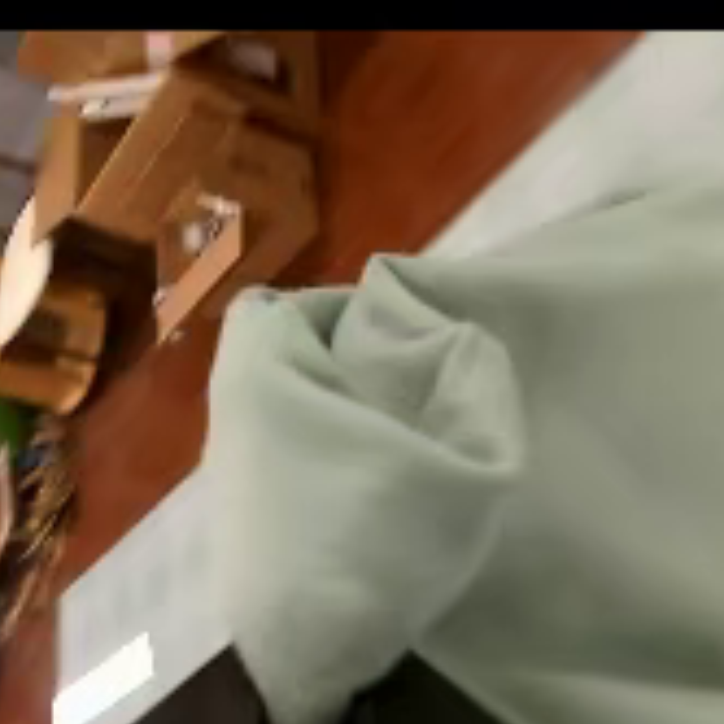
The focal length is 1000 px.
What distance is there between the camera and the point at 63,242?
2.407m

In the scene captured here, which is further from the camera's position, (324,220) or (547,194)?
(324,220)

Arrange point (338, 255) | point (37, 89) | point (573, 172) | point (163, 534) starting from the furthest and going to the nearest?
point (37, 89)
point (338, 255)
point (163, 534)
point (573, 172)

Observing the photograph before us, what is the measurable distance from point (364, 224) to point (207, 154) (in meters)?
0.391

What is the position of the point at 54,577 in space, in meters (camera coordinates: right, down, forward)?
(-0.839, 0.588, 2.648)

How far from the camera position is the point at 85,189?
86.63 inches

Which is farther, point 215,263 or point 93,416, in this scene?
point 93,416

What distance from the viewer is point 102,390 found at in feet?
8.853

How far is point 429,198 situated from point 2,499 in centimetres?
179.3

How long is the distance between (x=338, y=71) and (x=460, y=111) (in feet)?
1.465

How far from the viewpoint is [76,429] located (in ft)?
9.123

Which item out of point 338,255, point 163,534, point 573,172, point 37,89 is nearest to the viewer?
point 573,172

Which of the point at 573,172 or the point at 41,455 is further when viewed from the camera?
the point at 41,455

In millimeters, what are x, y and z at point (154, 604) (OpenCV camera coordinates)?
(-180, 211, 849)

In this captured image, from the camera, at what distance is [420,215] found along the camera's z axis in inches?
67.16

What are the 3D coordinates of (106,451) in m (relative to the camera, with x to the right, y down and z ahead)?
(-0.668, 0.233, 2.576)

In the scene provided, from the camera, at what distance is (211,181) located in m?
1.969

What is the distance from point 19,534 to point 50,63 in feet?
4.373

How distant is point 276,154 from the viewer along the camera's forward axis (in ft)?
6.557

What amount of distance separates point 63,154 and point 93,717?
1.687m

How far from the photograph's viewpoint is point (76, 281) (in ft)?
8.328

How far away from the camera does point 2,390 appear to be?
2.700 meters

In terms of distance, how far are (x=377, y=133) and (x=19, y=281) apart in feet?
3.460
